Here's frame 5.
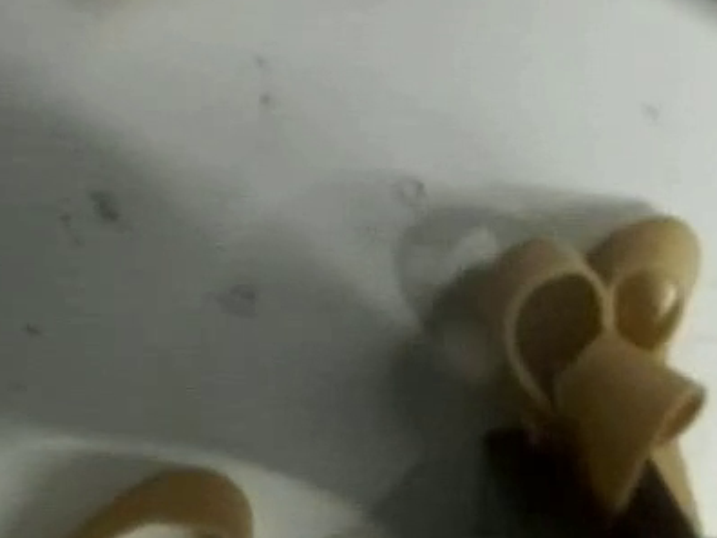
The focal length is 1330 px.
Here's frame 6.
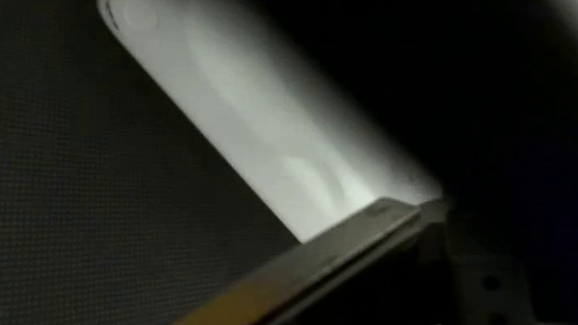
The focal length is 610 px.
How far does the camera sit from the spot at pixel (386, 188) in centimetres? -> It's 24.2 centimeters away.
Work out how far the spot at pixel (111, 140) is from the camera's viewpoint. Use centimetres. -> Depth: 24.9 centimeters.
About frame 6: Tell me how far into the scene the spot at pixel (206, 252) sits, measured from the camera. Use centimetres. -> Somewhere near 26.6 centimeters.
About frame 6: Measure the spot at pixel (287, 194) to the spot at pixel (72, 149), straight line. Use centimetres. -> Roughly 8.4 centimeters.
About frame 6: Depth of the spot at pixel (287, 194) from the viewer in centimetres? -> Roughly 25.9 centimeters from the viewpoint.
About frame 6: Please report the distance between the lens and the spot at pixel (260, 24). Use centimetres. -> I'd say 21.9 centimeters.
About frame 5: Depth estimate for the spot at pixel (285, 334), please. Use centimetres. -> The depth is 17.2 centimeters.
